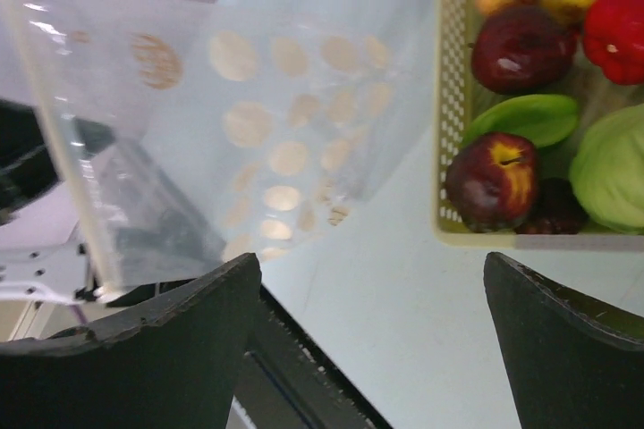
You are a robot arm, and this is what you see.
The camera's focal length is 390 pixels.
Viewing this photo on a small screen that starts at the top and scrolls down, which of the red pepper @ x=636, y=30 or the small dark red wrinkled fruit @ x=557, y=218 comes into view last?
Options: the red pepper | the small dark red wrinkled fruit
the small dark red wrinkled fruit
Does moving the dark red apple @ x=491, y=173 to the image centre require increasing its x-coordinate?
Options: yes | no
no
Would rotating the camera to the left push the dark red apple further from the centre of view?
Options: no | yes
yes
